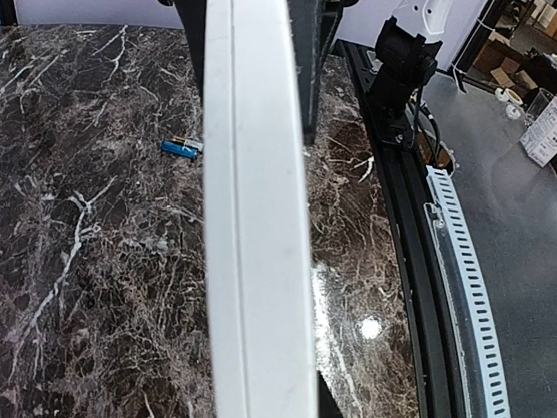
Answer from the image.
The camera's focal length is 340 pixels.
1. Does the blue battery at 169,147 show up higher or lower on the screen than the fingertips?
The blue battery at 169,147 is higher in the image.
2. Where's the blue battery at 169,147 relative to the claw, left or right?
That's left.
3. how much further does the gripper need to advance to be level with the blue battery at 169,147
Around 0.304 meters forward.
